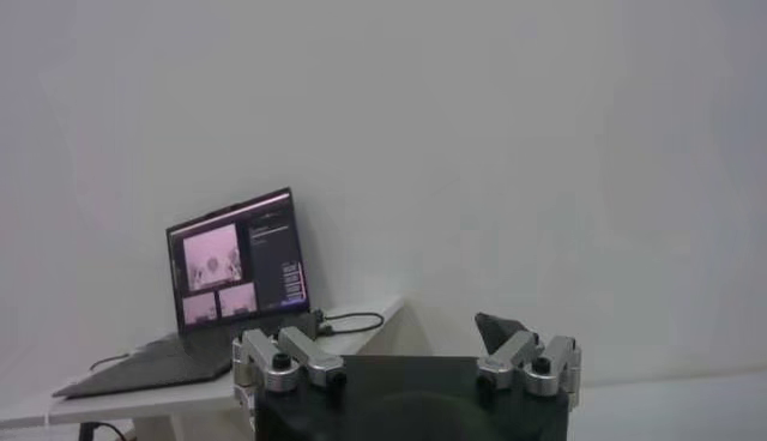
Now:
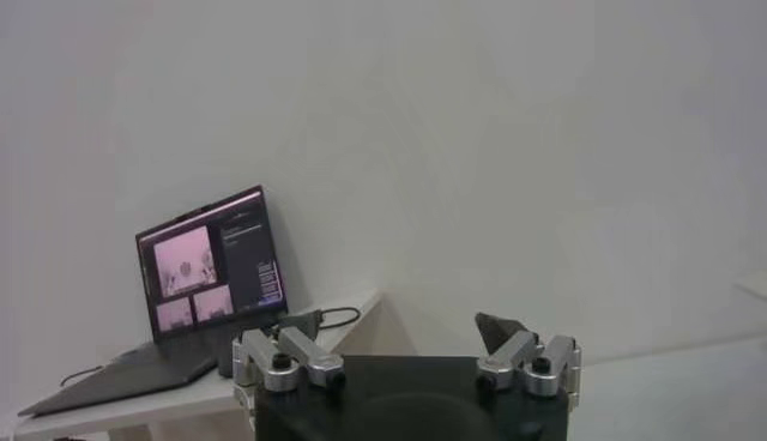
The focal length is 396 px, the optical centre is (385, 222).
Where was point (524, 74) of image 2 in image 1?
[560, 86]
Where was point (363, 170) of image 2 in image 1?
[392, 176]
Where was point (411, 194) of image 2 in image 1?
[439, 202]
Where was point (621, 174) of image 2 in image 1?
[658, 191]
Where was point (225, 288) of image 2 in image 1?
[250, 285]
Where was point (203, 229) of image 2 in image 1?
[231, 227]
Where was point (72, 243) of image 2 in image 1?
[106, 234]
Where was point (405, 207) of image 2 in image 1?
[432, 215]
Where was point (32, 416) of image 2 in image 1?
[64, 398]
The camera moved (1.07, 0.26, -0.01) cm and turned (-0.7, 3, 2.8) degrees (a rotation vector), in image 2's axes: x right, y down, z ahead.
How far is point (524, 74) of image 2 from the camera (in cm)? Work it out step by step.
In image 1: (560, 86)
Lens distortion: small
Corrected for the turn = (560, 86) rotated by (0.7, -3, -2.8) degrees = (530, 76)
Disparity in x = 530 - 524 = 6 px, too small to triangulate
Depth by eye ≈ 63.3 cm
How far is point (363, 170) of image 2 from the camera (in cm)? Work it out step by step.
In image 1: (392, 176)
Lens distortion: small
Corrected for the turn = (392, 176) rotated by (0.7, -3, -2.8) degrees = (369, 171)
Disparity in x = 369 - 363 = 6 px, too small to triangulate
Depth by eye ≈ 74.2 cm
